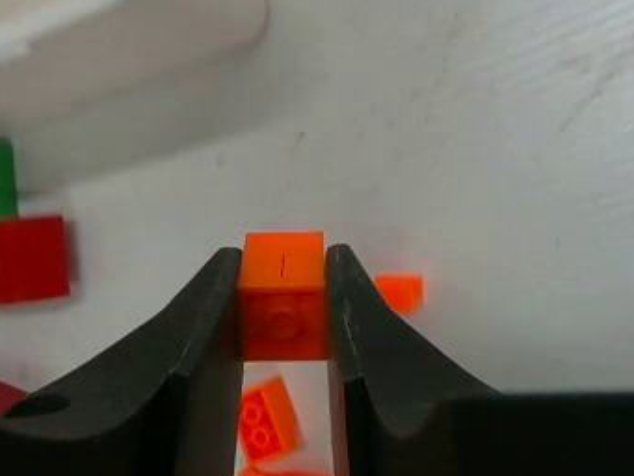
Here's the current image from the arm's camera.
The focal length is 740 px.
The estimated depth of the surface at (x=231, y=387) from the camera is 13 centimetres.
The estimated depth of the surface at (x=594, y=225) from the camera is 22 centimetres.
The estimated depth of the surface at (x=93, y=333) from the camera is 29 centimetres.
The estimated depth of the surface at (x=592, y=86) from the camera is 21 centimetres.
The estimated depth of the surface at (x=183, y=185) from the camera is 27 centimetres.
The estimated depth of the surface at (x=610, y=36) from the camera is 21 centimetres.
